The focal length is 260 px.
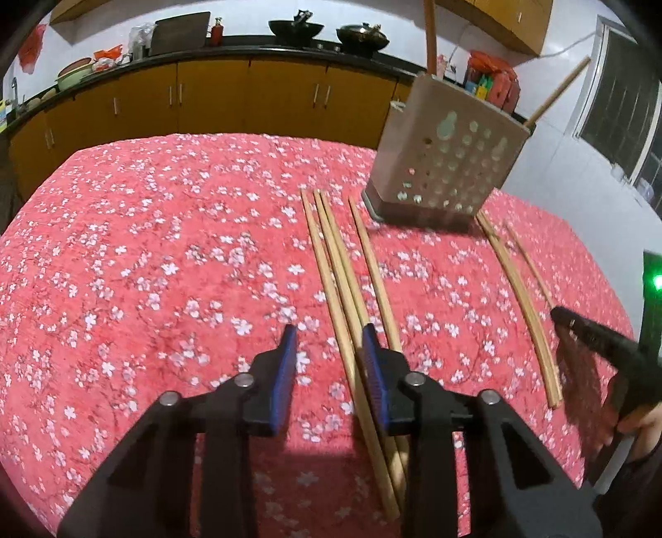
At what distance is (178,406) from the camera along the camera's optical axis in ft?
0.197

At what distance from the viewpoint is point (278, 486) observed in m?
0.086

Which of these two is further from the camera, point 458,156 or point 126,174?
point 126,174

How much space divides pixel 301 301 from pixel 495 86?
2077 millimetres

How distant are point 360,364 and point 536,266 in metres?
0.298

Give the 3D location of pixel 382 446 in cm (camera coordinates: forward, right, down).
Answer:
(11.0, 2.8, 9.4)

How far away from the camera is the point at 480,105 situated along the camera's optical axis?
144mm

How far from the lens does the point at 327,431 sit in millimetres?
111

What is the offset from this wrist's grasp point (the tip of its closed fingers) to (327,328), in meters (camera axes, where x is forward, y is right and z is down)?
(0.021, -0.001, 0.001)

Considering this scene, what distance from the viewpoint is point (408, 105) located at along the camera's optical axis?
160 millimetres

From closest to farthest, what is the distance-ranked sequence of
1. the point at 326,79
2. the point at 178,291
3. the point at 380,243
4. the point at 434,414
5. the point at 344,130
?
the point at 434,414
the point at 178,291
the point at 380,243
the point at 326,79
the point at 344,130

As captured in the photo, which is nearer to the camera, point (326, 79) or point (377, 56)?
point (326, 79)

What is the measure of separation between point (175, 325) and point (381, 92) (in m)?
1.394

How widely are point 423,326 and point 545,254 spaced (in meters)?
0.316

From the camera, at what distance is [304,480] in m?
0.091

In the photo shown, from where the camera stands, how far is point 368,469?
9.9 centimetres

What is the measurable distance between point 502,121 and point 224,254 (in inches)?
10.02

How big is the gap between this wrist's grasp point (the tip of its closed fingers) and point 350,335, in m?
0.025

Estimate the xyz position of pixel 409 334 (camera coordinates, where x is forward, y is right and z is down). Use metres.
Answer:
(0.160, 0.053, 0.043)

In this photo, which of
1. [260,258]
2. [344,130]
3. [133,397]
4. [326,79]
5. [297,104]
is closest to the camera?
[133,397]

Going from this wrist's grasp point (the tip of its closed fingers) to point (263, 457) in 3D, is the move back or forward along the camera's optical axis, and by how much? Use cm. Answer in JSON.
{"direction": "back", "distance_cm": 3.6}

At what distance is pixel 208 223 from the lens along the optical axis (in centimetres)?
18.9

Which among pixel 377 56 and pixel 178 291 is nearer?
pixel 178 291

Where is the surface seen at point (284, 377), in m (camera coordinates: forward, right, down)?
(0.084, -0.016, 0.038)

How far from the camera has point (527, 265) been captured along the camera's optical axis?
0.846 ft

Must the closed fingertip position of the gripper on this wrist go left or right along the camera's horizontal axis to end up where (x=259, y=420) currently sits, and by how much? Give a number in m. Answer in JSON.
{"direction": "left", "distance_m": 0.020}
